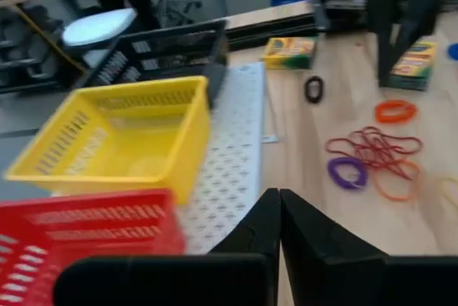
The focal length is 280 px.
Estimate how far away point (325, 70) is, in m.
0.519
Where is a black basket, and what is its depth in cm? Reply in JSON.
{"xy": [183, 51], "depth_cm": 34.1}
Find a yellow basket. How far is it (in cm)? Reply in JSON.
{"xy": [121, 139], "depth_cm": 31.2}
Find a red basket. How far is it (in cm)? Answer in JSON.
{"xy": [42, 233], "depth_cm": 22.1}
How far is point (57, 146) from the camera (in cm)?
26.1
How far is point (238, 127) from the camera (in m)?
0.281
